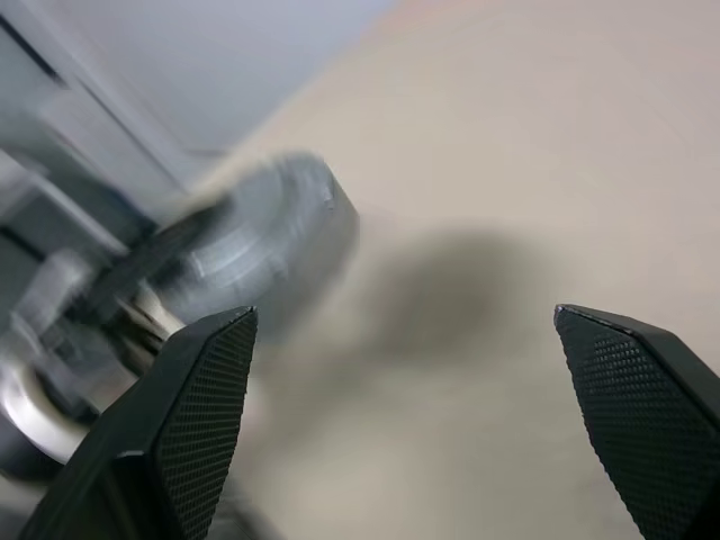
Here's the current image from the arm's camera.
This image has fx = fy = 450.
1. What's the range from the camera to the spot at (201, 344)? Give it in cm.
7.4
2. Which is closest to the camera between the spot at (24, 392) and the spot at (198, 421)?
spot at (198, 421)
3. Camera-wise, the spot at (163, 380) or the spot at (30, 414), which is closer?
spot at (163, 380)
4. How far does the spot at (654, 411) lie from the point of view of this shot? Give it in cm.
6.8
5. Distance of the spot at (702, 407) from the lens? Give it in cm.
6.1
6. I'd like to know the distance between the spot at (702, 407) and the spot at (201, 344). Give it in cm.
7.4
